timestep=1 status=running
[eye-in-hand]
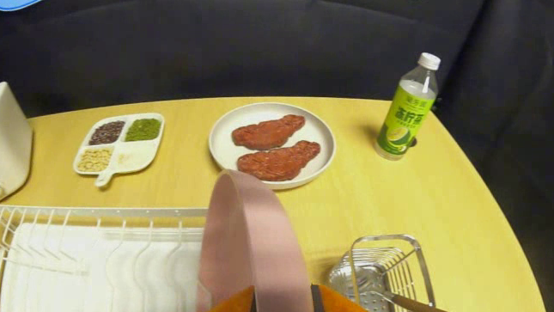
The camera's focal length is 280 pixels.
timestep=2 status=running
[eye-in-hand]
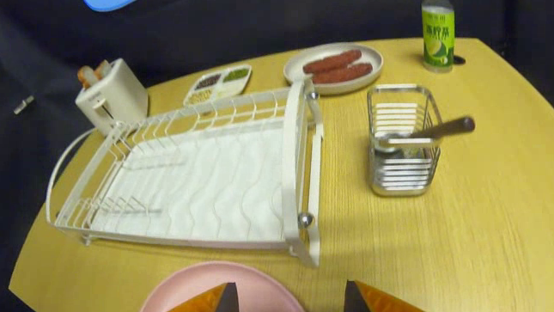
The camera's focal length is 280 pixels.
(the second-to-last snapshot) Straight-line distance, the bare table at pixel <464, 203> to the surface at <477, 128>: 49.0 cm.
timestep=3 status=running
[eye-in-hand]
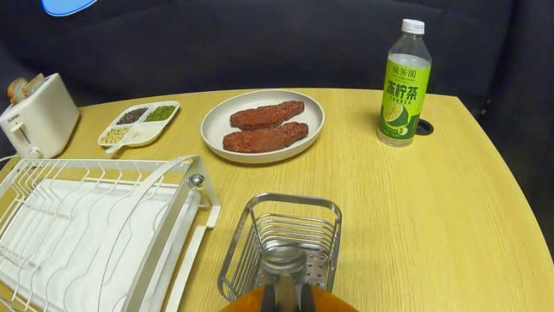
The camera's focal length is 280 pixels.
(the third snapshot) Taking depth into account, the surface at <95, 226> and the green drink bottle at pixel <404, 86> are 44.8 cm apart.
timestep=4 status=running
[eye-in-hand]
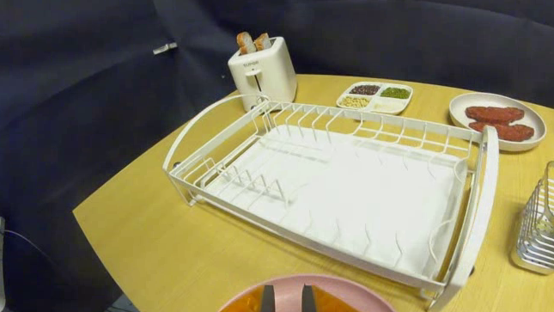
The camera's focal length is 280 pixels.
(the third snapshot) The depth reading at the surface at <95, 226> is 30.5 cm.
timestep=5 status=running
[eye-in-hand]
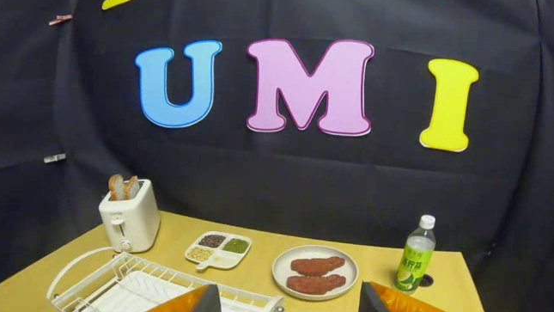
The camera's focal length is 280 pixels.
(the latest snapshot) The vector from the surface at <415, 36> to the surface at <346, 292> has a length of 74.4 cm.
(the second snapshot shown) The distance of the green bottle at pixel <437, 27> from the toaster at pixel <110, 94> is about 64.4 cm.
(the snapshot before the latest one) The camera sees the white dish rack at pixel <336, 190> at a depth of 36.6 cm.
